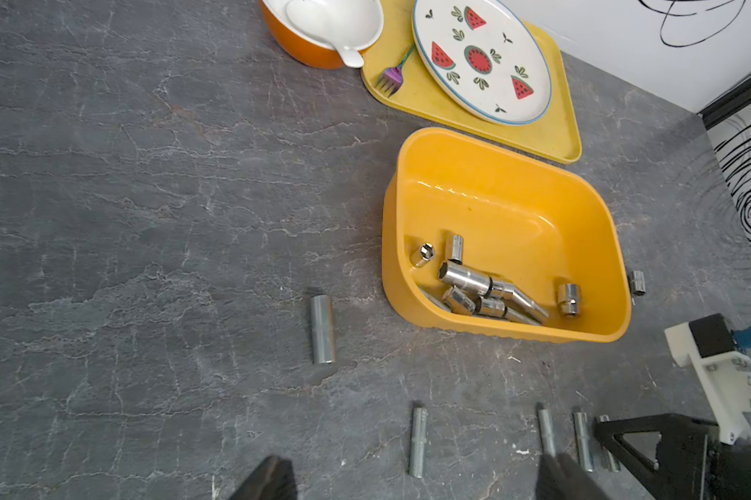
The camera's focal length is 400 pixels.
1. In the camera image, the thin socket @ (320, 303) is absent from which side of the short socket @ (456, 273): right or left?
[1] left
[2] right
2
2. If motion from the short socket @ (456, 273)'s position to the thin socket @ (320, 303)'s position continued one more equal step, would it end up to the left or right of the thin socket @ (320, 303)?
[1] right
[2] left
2
